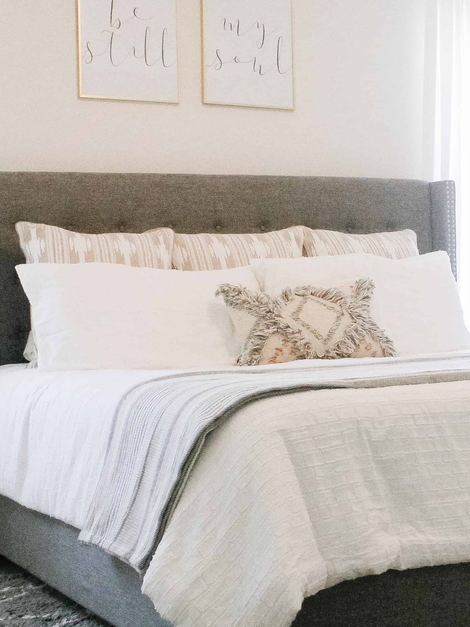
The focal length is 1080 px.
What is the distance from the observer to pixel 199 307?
3538 millimetres

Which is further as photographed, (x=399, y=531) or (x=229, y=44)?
(x=229, y=44)

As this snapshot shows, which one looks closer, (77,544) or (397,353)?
(77,544)

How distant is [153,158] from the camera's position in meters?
4.25

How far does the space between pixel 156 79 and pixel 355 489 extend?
8.26ft

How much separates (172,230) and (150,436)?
1819 mm

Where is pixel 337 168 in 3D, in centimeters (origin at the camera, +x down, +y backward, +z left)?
(-62, -464, -44)

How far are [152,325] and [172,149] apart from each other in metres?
1.09

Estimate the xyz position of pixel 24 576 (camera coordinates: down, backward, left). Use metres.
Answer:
(0.81, -3.43, 0.65)

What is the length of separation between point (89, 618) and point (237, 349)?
1.00 metres

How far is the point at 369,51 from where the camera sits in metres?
4.71

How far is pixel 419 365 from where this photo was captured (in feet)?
9.32

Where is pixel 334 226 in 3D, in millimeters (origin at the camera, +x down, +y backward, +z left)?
(-356, -4418, -407)

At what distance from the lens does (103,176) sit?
400cm

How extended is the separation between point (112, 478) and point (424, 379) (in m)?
0.73

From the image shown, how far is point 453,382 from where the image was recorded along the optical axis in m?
2.47

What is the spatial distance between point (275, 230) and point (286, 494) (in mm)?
2369

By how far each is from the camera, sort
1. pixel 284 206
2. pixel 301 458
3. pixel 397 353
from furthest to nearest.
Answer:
pixel 284 206, pixel 397 353, pixel 301 458

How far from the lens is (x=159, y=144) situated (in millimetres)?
4267

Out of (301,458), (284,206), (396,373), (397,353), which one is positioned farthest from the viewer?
(284,206)

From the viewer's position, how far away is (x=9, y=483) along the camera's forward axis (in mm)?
3040

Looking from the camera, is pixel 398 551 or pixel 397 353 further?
pixel 397 353

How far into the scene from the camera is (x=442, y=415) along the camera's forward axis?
230cm
